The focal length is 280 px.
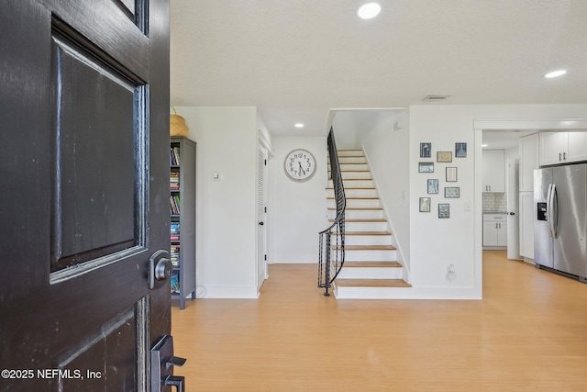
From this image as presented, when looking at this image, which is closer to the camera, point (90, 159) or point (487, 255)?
point (90, 159)

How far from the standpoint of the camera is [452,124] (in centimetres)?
358

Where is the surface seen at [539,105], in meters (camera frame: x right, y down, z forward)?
(3.06, -1.13, 3.52)

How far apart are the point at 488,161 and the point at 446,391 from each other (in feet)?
21.6

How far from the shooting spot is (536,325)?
2822 mm

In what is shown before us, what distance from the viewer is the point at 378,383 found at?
1953mm

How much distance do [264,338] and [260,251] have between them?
155 centimetres

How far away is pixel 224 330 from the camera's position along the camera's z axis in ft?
8.86

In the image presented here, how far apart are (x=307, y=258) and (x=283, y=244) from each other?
0.52m

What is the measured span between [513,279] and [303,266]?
10.9 feet

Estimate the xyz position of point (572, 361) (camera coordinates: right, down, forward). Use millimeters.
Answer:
(2186, 1292, 2215)

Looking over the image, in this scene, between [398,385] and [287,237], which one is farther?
[287,237]

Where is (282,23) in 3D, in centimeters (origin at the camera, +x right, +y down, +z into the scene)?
(-8, -115, 188)

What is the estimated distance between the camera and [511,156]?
672 centimetres

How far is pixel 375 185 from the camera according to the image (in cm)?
529

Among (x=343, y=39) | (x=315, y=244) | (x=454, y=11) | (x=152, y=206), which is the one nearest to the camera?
(x=152, y=206)

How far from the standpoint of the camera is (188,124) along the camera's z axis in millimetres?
3631

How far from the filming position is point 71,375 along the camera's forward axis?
44 cm

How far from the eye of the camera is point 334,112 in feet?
12.8

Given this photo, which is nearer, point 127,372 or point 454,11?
point 127,372

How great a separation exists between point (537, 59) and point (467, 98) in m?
0.98

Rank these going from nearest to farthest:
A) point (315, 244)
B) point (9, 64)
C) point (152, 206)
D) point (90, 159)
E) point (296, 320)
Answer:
point (9, 64) → point (90, 159) → point (152, 206) → point (296, 320) → point (315, 244)

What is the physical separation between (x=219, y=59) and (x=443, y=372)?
9.83 feet
